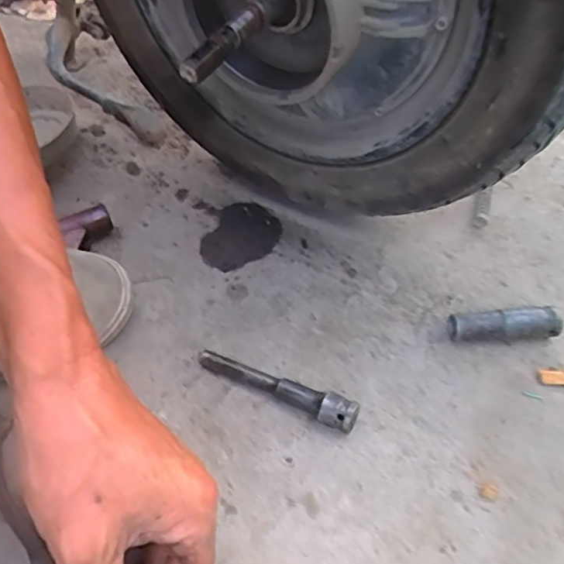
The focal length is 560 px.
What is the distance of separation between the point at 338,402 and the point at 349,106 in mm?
216

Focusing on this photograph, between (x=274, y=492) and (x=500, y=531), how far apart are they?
0.140 metres

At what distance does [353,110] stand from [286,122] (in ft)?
0.239

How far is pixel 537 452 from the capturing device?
384mm

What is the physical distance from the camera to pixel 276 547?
348 millimetres

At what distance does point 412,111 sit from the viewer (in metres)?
0.397

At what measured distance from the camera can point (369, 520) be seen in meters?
0.357

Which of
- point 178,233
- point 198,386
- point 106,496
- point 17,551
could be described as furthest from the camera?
point 178,233

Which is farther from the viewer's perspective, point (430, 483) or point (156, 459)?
point (430, 483)

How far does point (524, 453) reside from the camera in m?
0.383

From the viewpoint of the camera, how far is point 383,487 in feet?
1.215

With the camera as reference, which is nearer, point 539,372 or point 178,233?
point 539,372

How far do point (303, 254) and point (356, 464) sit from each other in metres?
0.188

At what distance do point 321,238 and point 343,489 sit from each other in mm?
223

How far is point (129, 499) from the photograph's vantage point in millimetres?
237

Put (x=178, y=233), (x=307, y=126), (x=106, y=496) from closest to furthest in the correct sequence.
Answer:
(x=106, y=496) → (x=307, y=126) → (x=178, y=233)

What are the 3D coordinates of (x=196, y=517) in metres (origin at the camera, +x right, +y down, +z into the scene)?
(-0.039, 0.106, 0.252)

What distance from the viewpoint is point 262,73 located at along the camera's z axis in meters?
0.408

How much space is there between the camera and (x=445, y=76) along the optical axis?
0.366 metres

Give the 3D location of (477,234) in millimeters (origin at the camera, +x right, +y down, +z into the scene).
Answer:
(172, -42, 508)

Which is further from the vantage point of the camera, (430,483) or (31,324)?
(430,483)

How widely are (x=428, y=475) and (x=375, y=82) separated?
26.6 cm

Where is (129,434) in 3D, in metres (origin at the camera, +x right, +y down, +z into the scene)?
(-0.068, 0.068, 0.247)
